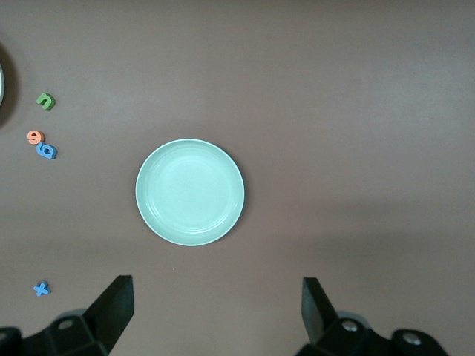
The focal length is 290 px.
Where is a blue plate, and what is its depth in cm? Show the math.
Location: (190, 185)
Edges: (136, 192), (243, 192)
Span in pixels = 243 − 136 = 107 px
True span ≈ 19.8 cm
Depth = focal length × true span / span in pixels = 290 × 19.8 / 107 = 53.7 cm
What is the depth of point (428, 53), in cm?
50.7
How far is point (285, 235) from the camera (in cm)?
55.4
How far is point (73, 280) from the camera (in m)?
0.576
